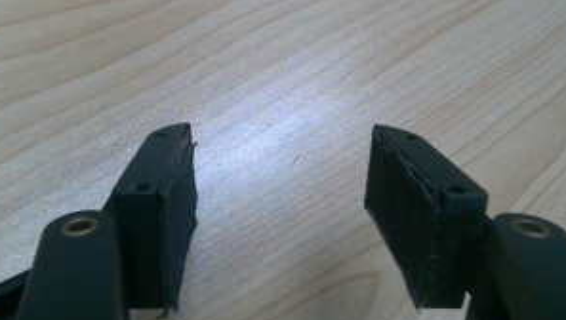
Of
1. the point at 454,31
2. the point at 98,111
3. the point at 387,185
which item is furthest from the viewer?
the point at 454,31

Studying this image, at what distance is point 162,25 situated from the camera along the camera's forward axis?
0.140m

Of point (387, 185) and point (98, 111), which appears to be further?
point (98, 111)

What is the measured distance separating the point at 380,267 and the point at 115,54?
10.6 cm

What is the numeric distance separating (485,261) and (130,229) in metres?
0.063

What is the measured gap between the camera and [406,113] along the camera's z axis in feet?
0.507

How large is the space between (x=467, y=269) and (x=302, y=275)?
0.050 meters

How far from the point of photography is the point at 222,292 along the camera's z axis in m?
0.109

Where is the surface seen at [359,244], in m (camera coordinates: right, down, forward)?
(0.023, 0.026, 0.127)

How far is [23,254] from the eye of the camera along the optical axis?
0.099 meters

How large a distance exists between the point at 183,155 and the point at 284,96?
0.200ft

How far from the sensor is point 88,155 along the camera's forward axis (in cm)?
11.4

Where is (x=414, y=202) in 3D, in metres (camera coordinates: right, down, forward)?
(0.026, 0.008, 0.084)

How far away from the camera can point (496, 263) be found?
6.9 cm

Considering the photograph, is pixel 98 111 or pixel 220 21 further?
pixel 220 21

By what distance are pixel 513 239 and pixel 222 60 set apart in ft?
0.340

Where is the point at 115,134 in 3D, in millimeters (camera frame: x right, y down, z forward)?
(-50, -8, 119)

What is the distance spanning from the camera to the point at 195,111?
0.426ft

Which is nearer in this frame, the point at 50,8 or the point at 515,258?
the point at 515,258

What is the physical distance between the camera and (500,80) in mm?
176

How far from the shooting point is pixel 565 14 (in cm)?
21.1

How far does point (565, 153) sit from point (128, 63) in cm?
16.7

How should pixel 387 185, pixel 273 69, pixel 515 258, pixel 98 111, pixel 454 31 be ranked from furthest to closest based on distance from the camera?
1. pixel 454 31
2. pixel 273 69
3. pixel 98 111
4. pixel 387 185
5. pixel 515 258
